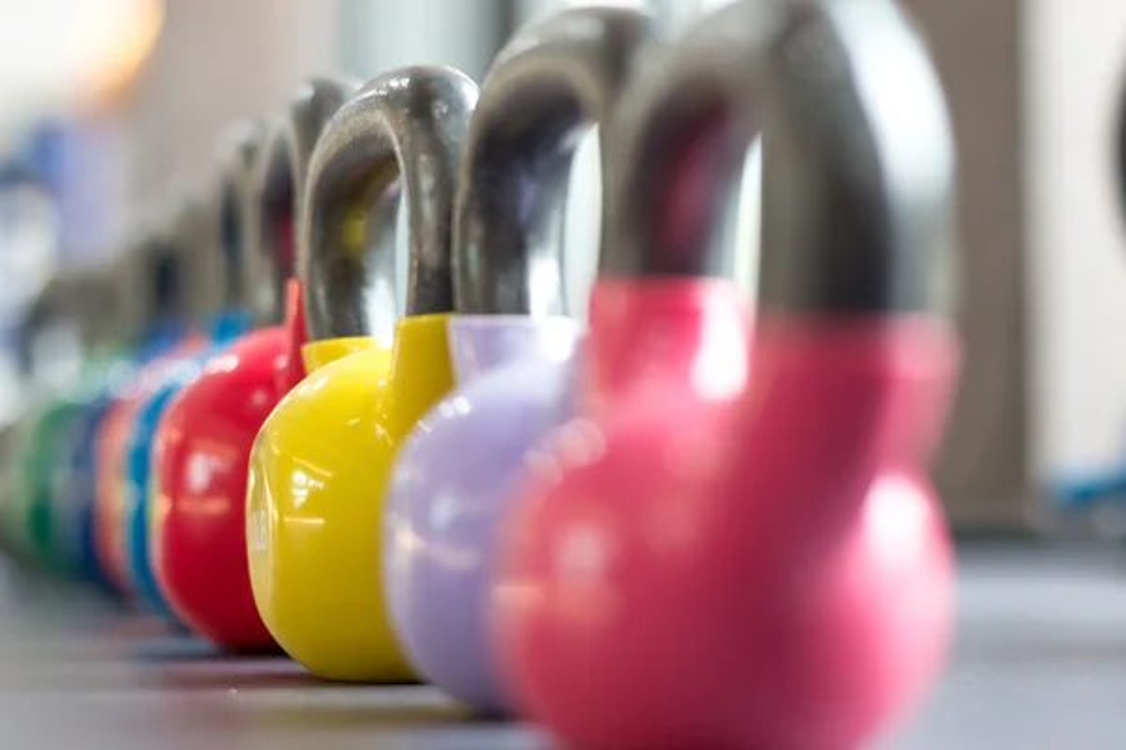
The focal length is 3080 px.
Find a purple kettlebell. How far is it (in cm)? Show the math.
Position in the image: (502, 340)
Opposite edges: (428, 677), (575, 8)
Apparent span = sqrt((575 - 428)**2 + (677 - 8)**2) = 685 px
Physical span ~ 24.1 cm
Depth = focal length * physical span / apparent span = 3080 * 24.1 / 685 = 108.4 cm
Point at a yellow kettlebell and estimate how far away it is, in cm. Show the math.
Position in the image: (359, 370)
Opposite edges: (308, 668), (415, 66)
Apparent span = sqrt((415 - 308)**2 + (668 - 66)**2) = 611 px
Physical span ~ 23.9 cm
Depth = focal length * physical span / apparent span = 3080 * 23.9 / 611 = 120.5 cm
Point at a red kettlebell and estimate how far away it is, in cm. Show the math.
Position in the image: (235, 405)
Opposite edges: (190, 625), (308, 85)
Apparent span = sqrt((308 - 190)**2 + (625 - 85)**2) = 553 px
Physical span ~ 24.5 cm
Depth = focal length * physical span / apparent span = 3080 * 24.5 / 553 = 136.5 cm
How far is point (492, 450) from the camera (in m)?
1.060
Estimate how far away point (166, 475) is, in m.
1.371
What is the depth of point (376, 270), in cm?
131.5
